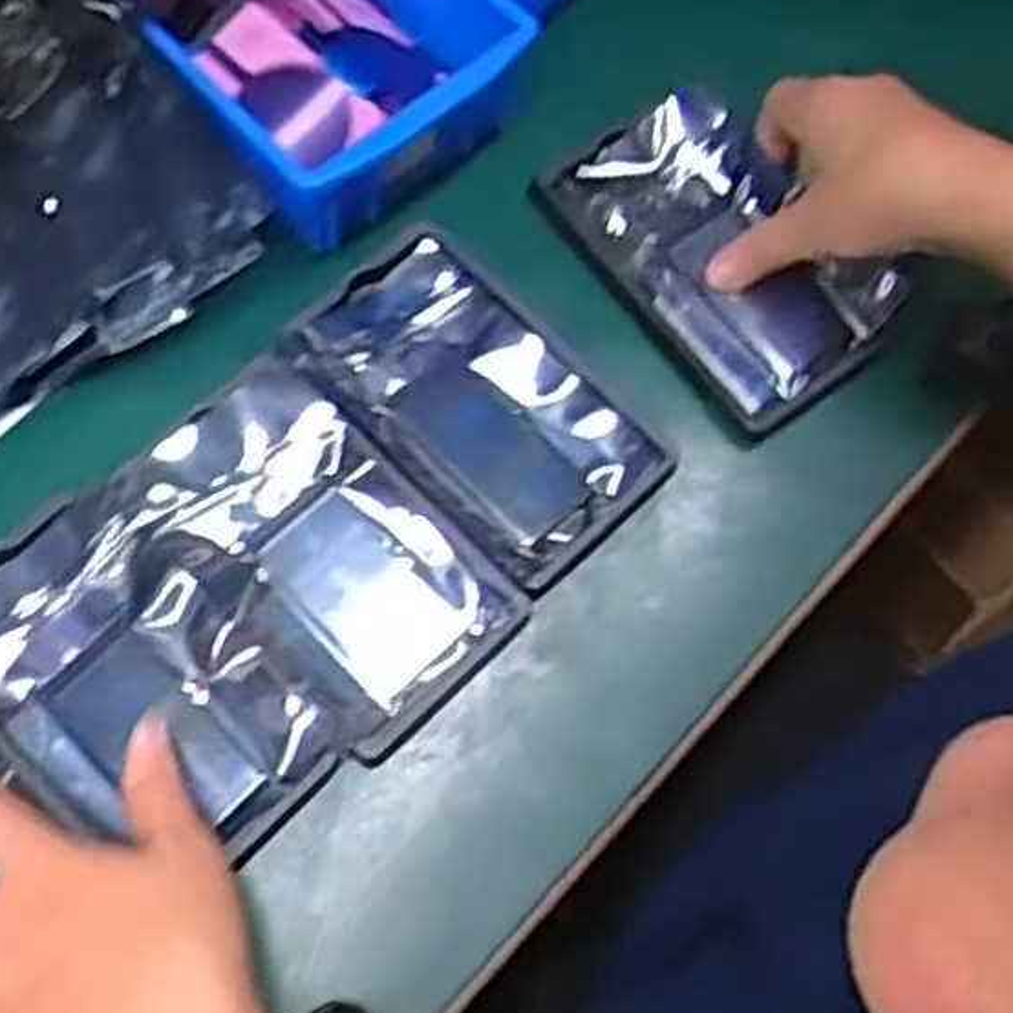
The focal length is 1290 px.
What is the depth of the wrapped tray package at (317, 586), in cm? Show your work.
Edges: (190, 418), (452, 694)
True size ≈ 15.6 cm
Size in pixels = √((452 - 190)² + (694 - 418)²) = 381 px
Depth = focal length · true size / size in pixels = 1290 · 15.6 / 381 = 52.8 cm
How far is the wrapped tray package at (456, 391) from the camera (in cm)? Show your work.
Edges: (350, 275), (608, 533)
True size ≈ 15.9 cm
Size in pixels = √((608 - 350)² + (533 - 275)²) = 365 px
Depth = focal length · true size / size in pixels = 1290 · 15.9 / 365 = 56.2 cm
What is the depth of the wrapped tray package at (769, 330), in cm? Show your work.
Edges: (622, 125), (847, 375)
True size ≈ 15.3 cm
Size in pixels = √((847 - 622)² + (375 - 125)²) = 336 px
Depth = focal length · true size / size in pixels = 1290 · 15.3 / 336 = 58.7 cm
